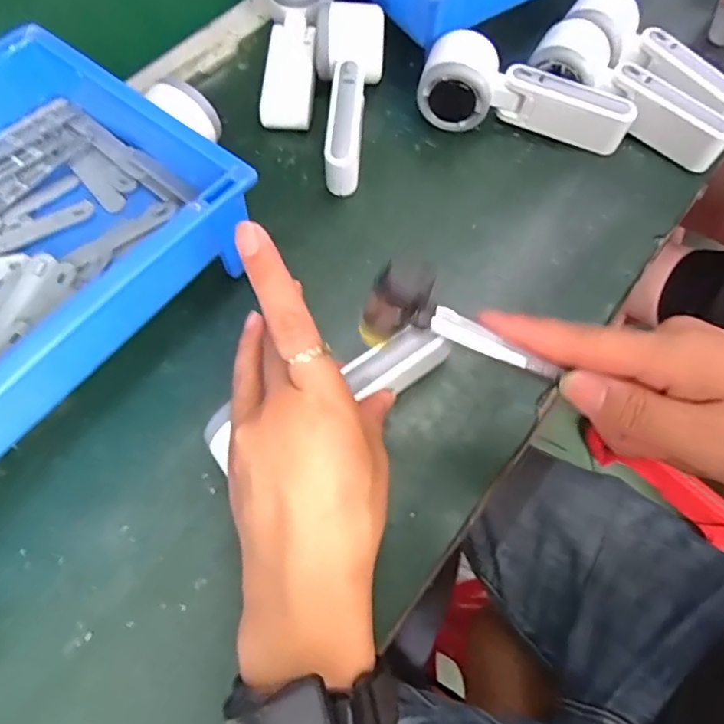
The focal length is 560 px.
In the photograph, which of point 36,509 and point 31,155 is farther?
point 31,155

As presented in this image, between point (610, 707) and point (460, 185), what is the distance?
0.408 m

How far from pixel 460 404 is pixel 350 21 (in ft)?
1.070

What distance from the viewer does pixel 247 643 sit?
23.7 centimetres

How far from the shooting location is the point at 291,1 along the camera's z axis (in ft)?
1.574

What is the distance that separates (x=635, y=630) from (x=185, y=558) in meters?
0.348

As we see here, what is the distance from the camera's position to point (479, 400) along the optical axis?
0.369 m

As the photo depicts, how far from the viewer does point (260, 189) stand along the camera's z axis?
1.440 feet

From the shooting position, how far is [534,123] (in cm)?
45.6

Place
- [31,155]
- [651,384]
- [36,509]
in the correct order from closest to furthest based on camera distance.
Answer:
[651,384]
[36,509]
[31,155]

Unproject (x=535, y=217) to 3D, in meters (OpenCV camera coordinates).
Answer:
(0.133, -0.111, 0.425)

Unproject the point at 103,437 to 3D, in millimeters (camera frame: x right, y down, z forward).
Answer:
(-164, 48, 362)

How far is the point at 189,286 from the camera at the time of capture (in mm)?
389

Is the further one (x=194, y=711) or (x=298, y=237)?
(x=298, y=237)

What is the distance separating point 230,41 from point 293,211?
0.215m

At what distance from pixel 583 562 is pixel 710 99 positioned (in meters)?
0.390

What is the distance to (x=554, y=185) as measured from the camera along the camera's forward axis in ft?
1.444

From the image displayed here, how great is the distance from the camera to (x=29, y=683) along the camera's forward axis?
1.009 feet

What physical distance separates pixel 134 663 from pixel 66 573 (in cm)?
6.6

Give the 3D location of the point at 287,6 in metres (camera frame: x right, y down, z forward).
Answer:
(-0.064, -0.309, 0.486)

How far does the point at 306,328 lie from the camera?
10.07 inches

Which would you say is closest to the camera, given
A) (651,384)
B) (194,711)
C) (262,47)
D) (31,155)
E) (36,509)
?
(651,384)

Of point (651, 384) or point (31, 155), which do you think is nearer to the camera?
point (651, 384)
